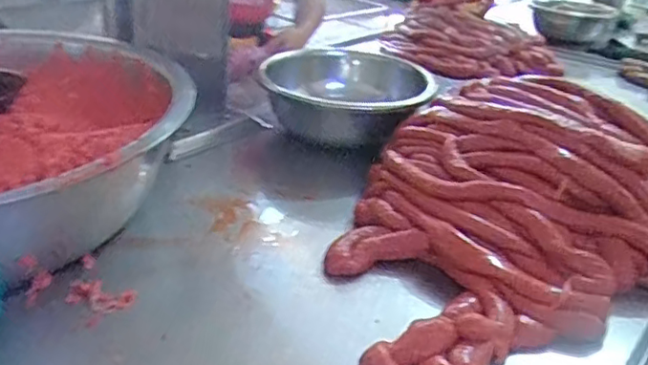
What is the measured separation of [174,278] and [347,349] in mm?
233

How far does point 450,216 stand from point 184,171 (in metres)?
0.49

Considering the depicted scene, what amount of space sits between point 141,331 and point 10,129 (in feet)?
0.99

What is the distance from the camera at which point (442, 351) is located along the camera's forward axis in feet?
2.10

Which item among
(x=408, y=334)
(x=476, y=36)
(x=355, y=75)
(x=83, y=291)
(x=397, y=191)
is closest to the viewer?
(x=408, y=334)

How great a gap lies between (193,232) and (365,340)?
1.028ft

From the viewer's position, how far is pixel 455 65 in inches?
62.67

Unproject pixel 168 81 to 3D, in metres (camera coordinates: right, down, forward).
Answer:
(-0.228, -0.148, 0.881)

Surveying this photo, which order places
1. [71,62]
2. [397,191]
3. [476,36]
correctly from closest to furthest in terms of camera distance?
[397,191] < [71,62] < [476,36]

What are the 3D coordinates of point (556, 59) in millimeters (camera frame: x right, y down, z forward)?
(694, -366, 1785)

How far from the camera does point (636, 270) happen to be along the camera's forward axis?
2.592 feet

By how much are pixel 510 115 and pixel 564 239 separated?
216 millimetres

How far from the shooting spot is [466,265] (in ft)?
2.48

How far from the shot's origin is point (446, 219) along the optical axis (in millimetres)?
808

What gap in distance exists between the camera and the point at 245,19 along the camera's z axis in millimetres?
1414

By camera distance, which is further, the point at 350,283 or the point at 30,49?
the point at 30,49

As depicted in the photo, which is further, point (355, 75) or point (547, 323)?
point (355, 75)

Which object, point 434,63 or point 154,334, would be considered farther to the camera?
point 434,63

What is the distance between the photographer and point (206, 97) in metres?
1.12

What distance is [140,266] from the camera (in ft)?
2.50

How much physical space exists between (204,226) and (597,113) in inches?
24.95

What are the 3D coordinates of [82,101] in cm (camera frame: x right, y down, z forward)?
(-38.1, -12.7, 94.5)

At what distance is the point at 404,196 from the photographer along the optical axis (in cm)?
85.2
